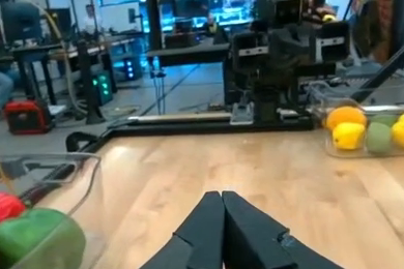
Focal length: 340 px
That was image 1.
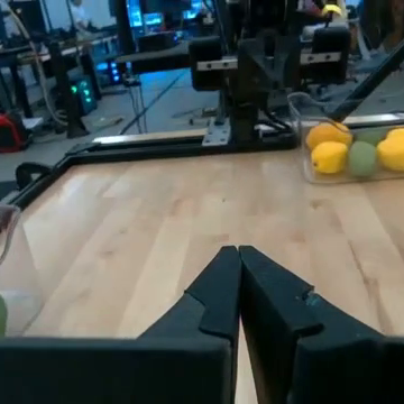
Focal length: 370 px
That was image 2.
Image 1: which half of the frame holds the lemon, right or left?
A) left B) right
B
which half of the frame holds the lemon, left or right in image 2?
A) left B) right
B
